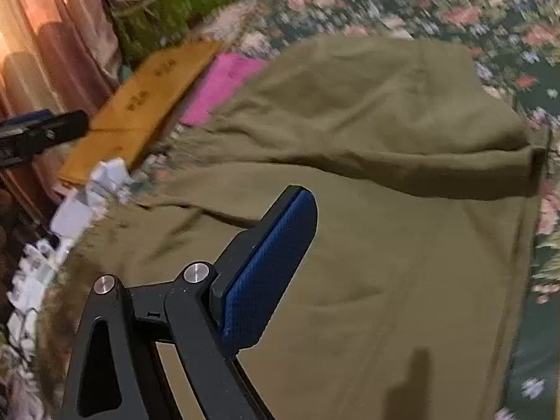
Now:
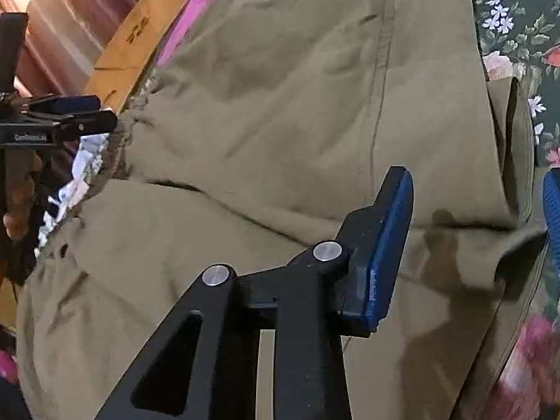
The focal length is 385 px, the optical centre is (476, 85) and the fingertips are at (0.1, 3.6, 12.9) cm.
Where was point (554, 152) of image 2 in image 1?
[530, 120]
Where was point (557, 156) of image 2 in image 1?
[530, 122]
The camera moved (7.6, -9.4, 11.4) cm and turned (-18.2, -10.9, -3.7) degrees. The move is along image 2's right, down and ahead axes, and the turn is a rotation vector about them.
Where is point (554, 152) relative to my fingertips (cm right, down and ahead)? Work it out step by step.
Match in image 1: (530, 120)
Lens distortion: small
Corrected for the turn = (530, 120) rotated by (18.2, 10.9, 3.7) degrees = (612, 1)
Parallax in y = 1 - 152 = -151 px
Pixels from centre = 1 - 85 = -84 px
Depth = (focal length · move down - pixels from centre · move ahead) / parallax = (385 · (-9.4) - (-84) · 11.4) / (-151) = (-3619 - (-957.6)) / (-151) = -2661.4 / (-151) = 17.6 cm
Right of the camera = (x - centre x) · depth / focal length = (554 - 476) · 17.6 / 385 = 3.6 cm
Down from the camera = (y - centre y) · depth / focal length = (152 - 85) · 17.6 / 385 = 3.1 cm
From the fingertips = (right, down, depth) - fingertips = (3.6, 3.1, 17.6) - (0.1, 3.6, 12.9) = (3.5, -0.5, 4.7) cm
Between the fingers? no
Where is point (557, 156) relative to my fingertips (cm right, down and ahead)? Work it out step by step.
Match in image 1: (530, 122)
Lens distortion: small
Corrected for the turn = (530, 122) rotated by (18.2, 10.9, 3.7) degrees = (612, 3)
Parallax in y = 3 - 156 = -153 px
Pixels from centre = 3 - 85 = -82 px
Depth = (focal length · move down - pixels from centre · move ahead) / parallax = (385 · (-9.4) - (-82) · 11.4) / (-153) = (-3619 - (-934.8)) / (-153) = -2684.2 / (-153) = 17.5 cm
Right of the camera = (x - centre x) · depth / focal length = (557 - 476) · 17.5 / 385 = 3.7 cm
Down from the camera = (y - centre y) · depth / focal length = (156 - 85) · 17.5 / 385 = 3.2 cm
From the fingertips = (right, down, depth) - fingertips = (3.7, 3.2, 17.5) - (0.1, 3.6, 12.9) = (3.6, -0.4, 4.6) cm
Between the fingers? no
